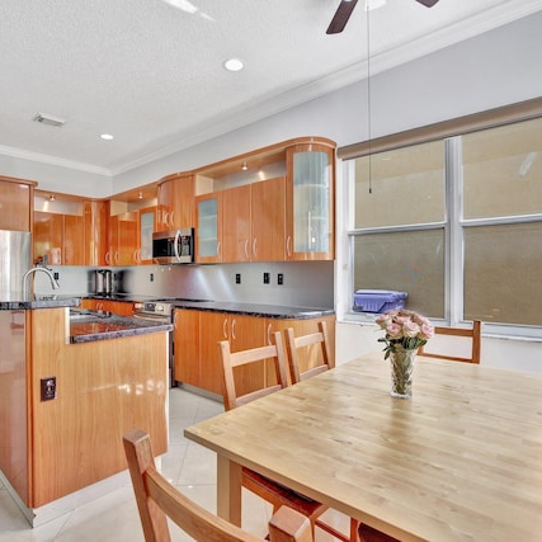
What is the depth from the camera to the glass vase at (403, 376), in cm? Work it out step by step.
Opposite edges: (403, 348), (396, 397)
Actual size across the view: about 19.4 cm
Size in pixels = sqrt((403 - 396)^2 + (397 - 348)^2) = 49 px
Focal length: about 360 px
Distance = focal length * actual size / size in pixels = 360 * 19.4 / 49 = 142.5 cm
